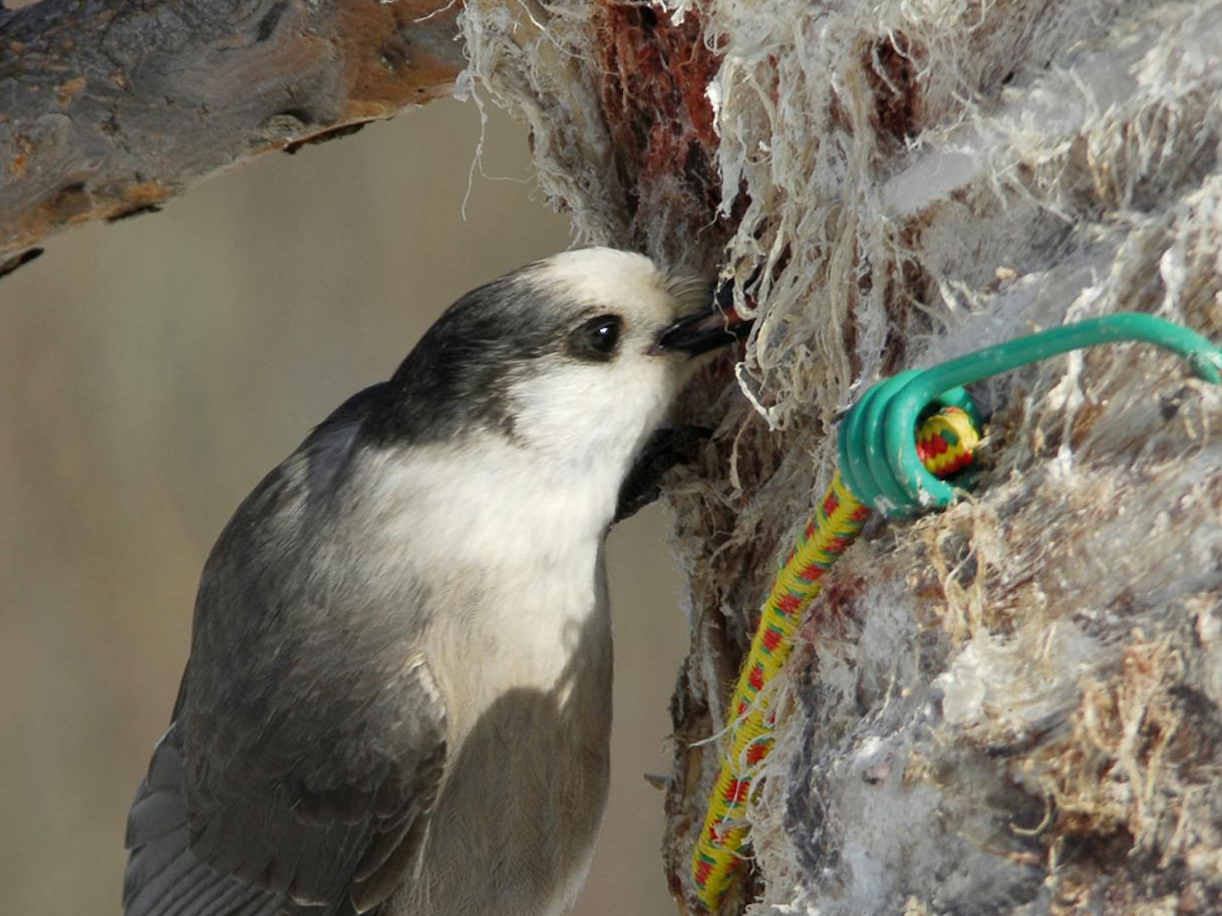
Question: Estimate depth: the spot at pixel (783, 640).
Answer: 48 cm

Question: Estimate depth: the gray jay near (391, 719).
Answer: 60 cm

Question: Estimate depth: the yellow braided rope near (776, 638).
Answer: 49 cm

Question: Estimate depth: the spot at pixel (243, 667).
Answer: 63 cm

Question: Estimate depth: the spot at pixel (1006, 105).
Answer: 45 cm

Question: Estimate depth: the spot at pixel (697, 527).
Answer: 58 cm

